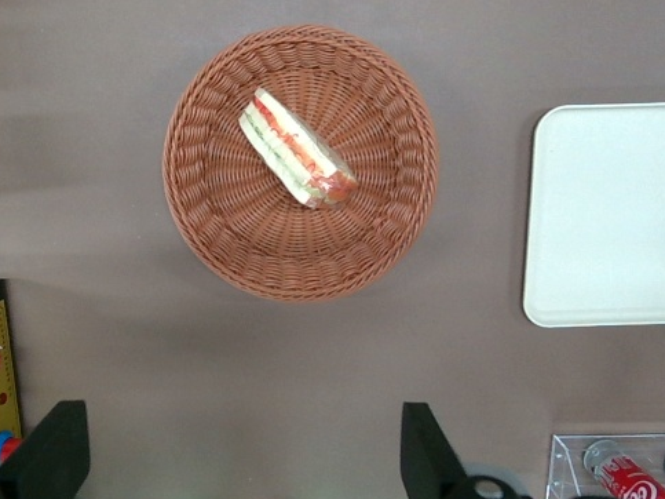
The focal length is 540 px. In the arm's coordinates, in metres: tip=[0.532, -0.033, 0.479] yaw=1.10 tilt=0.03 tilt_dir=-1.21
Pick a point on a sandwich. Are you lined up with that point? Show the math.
Sandwich: pixel (298, 150)
Where the gripper would land: (284, 207)
Offset right in the picture: about 0.015 m
Offset up in the picture: about 0.067 m
Picture right, in the arm's axes = (cos(yaw), sin(yaw)) = (cos(1.10), sin(1.10)) = (0.454, 0.891)
Picture up, in the arm's axes = (-sin(yaw), cos(yaw)) = (-0.891, 0.454)
Move = offset right * picture right + offset up * picture up = 0.015 * (0.454, 0.891) + 0.067 * (-0.891, 0.454) = (-0.053, 0.044) m
Target = tip + move = (0.532, -0.033) + (-0.053, 0.044) = (0.479, 0.011) m
Length of the move = sqrt((-0.053)^2 + 0.044^2) = 0.069 m
Lined up (within 0.02 m)? 0.069 >= 0.02, so no
